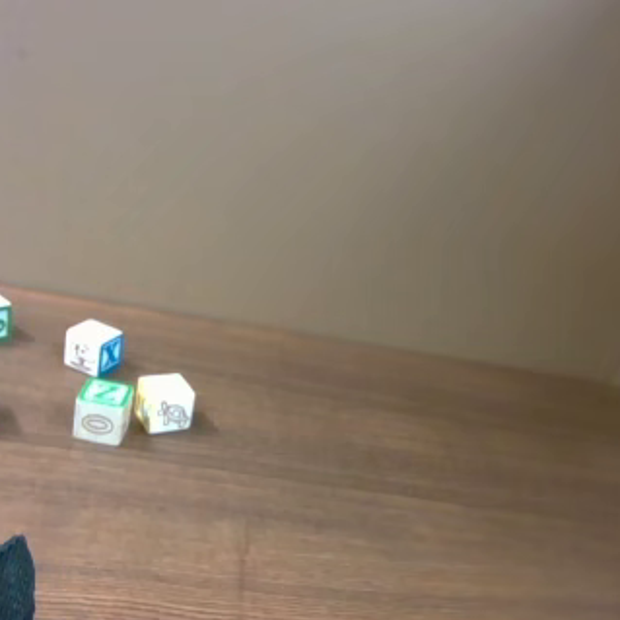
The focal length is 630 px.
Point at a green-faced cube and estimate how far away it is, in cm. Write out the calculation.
Pixel: (105, 397)
Edge pixels: (97, 441), (108, 382)
Size in pixels = √((108 - 97)² + (441 - 382)²) = 60 px
Real size ≈ 3.9 cm
Depth = focal length · real size / size in pixels = 630 · 3.9 / 60 = 41.0 cm
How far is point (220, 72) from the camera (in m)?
0.536
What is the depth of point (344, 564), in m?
0.366
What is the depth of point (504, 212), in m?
0.633
